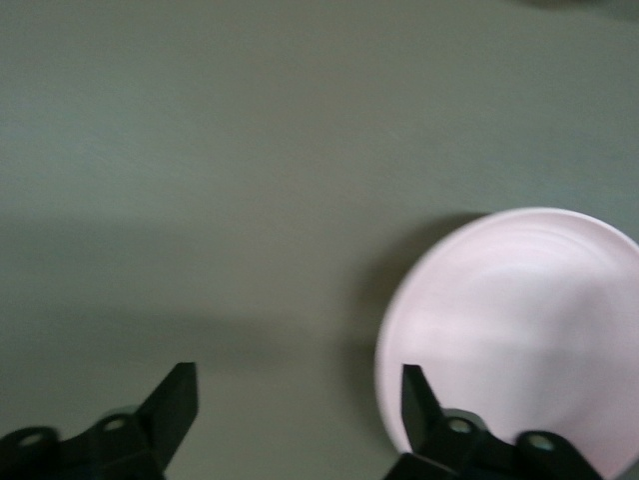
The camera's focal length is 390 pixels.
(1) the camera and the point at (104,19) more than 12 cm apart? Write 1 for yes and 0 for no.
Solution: 1
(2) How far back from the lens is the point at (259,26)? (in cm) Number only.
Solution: 25.1
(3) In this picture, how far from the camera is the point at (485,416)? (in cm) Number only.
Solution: 26.1
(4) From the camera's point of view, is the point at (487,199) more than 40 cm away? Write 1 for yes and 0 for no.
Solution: 0
